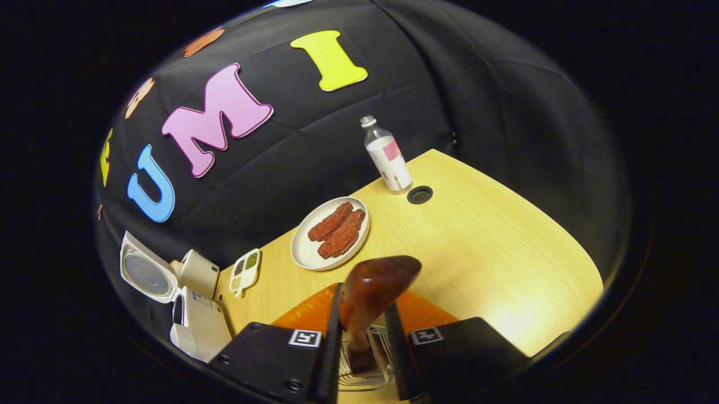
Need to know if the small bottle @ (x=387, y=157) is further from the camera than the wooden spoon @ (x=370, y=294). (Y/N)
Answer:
Y
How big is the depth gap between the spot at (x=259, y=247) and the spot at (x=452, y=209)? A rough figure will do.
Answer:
approx. 33 cm
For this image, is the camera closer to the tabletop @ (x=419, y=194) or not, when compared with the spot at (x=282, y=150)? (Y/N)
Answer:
Y
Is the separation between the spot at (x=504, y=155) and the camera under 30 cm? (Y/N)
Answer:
N
